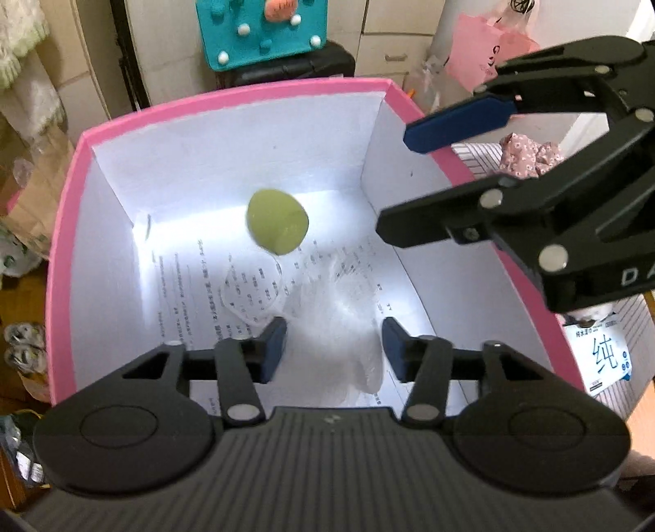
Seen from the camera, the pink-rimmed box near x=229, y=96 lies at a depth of 155 millimeters.
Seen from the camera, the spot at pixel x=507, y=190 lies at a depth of 72 millimeters.
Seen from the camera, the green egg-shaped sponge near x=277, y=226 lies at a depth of 206 millimeters.
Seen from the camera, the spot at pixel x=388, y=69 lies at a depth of 1019 millimeters.
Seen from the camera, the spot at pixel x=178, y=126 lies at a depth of 156 millimeters.
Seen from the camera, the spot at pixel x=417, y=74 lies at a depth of 1026 millimeters.
